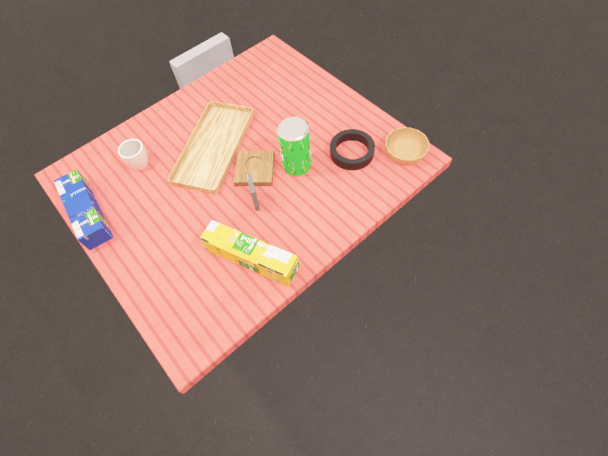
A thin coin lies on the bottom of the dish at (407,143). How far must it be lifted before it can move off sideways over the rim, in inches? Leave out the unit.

1

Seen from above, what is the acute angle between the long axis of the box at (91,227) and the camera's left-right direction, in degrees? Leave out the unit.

57

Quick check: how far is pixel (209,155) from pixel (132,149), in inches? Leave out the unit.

7

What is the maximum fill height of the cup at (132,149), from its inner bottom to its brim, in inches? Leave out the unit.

2

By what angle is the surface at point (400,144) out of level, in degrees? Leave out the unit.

0

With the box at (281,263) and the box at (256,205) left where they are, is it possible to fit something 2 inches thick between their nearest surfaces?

Yes.

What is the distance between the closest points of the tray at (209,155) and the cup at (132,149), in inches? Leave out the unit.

3

